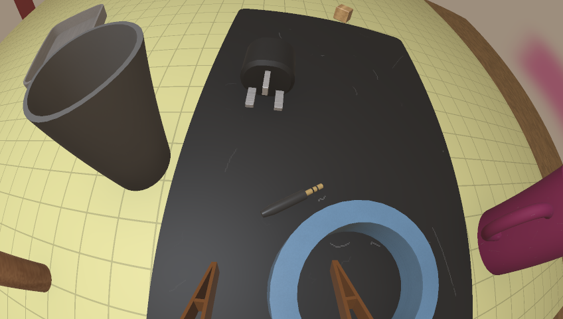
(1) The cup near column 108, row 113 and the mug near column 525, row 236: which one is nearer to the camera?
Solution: The cup sits closer.
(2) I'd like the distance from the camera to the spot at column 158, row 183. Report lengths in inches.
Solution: The camera is 5.7 inches from the spot at column 158, row 183.
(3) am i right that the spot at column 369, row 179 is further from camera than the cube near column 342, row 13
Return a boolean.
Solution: False
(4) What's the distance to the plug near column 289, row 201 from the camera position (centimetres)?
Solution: 14.4 centimetres.
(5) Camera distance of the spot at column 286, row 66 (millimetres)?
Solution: About 165 millimetres.
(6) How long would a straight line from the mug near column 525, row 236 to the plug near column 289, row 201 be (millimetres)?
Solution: 181 millimetres
